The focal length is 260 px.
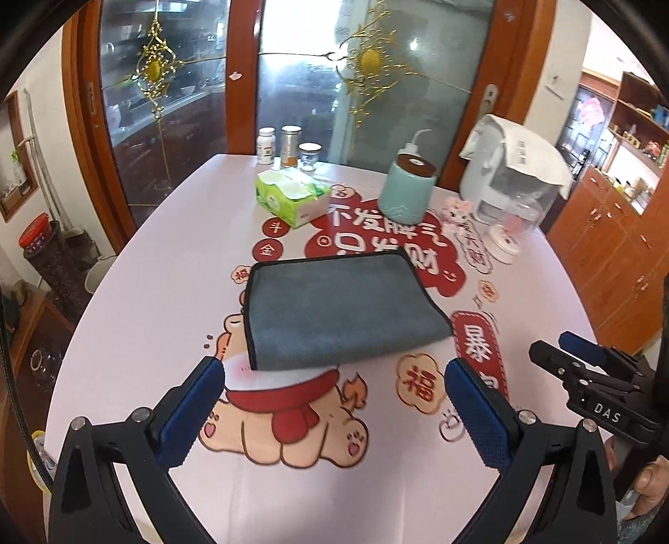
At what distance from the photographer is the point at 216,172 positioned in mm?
636

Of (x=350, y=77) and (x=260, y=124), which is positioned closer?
(x=350, y=77)

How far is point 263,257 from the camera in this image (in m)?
0.45

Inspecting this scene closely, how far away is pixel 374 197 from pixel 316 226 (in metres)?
0.20

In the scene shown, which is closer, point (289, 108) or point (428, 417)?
point (428, 417)

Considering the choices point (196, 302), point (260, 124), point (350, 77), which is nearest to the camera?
point (196, 302)

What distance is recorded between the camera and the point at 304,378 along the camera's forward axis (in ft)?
1.03

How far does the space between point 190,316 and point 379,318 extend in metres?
0.28

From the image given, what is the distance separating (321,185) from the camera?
51.3cm

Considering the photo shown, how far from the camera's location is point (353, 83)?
582 mm

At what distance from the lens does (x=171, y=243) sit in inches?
17.28

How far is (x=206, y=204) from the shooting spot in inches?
20.97

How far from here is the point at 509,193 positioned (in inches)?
22.28

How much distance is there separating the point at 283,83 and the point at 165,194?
2.267ft

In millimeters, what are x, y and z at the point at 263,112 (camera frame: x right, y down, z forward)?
(-209, -478, 660)

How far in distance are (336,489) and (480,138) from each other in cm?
82.2

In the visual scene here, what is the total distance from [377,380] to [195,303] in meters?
0.29

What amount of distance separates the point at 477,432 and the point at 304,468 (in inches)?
9.78

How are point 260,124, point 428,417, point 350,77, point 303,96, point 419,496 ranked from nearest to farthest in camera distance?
point 419,496 < point 428,417 < point 350,77 < point 303,96 < point 260,124

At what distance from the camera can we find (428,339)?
1.185 feet

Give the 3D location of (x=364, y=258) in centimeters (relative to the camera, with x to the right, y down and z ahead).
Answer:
(5.3, -2.5, 46.4)

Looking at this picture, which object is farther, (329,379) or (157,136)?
(157,136)

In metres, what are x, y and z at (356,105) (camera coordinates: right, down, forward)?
(0.062, -0.475, 0.640)
